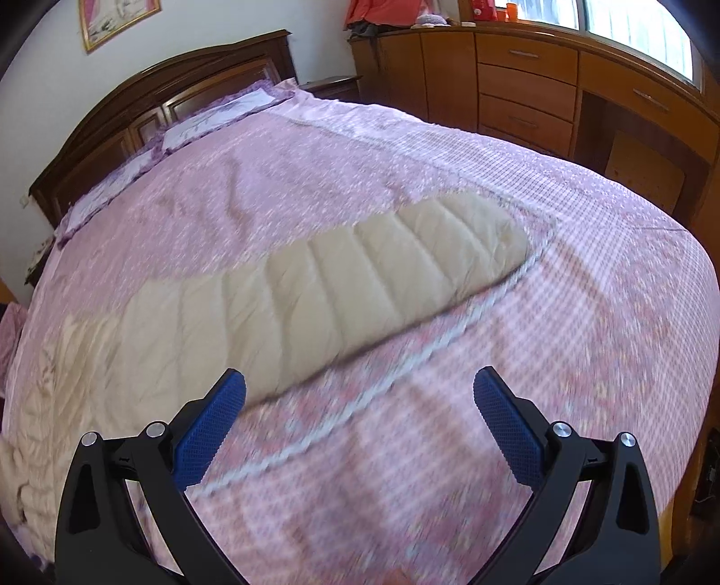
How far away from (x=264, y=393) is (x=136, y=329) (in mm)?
136

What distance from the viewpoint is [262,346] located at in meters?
0.190

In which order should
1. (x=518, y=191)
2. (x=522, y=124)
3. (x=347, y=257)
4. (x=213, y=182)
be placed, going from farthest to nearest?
(x=522, y=124), (x=213, y=182), (x=518, y=191), (x=347, y=257)

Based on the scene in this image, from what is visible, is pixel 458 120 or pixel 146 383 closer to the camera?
pixel 146 383

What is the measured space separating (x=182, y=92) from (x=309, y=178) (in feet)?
5.136

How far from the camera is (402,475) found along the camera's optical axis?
0.433 ft

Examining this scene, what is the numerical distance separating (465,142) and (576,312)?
0.320 meters

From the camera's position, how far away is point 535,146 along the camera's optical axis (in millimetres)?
901

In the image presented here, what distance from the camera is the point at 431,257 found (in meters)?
0.214

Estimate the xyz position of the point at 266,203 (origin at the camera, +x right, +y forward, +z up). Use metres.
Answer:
(-0.126, 0.359, 0.127)

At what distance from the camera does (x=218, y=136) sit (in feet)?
2.800

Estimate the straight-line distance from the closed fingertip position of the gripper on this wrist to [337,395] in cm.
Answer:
5.4

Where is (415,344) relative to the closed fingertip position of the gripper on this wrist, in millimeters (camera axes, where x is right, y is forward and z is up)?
(38, 56, 2)

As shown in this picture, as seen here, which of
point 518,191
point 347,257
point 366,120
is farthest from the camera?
point 366,120

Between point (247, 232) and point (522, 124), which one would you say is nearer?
point (247, 232)

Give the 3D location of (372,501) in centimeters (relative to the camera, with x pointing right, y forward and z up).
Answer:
(0.9, 12.5, -11.6)

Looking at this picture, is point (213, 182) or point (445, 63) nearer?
point (213, 182)

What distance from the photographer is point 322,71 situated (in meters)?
1.511

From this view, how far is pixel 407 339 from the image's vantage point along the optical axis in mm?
189

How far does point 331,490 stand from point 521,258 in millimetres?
226

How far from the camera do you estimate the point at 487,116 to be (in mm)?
1033

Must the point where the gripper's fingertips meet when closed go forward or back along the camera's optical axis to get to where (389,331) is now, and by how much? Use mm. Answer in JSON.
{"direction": "forward", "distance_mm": 58}

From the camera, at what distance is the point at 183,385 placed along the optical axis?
0.556 feet

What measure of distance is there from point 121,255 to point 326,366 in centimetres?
52.1

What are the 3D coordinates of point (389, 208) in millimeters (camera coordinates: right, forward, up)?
(36, 300, 97)

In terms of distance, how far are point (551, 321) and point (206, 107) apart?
1.804 meters

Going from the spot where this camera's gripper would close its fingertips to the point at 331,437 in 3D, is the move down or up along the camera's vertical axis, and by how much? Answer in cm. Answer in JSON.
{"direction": "down", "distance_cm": 5.2}
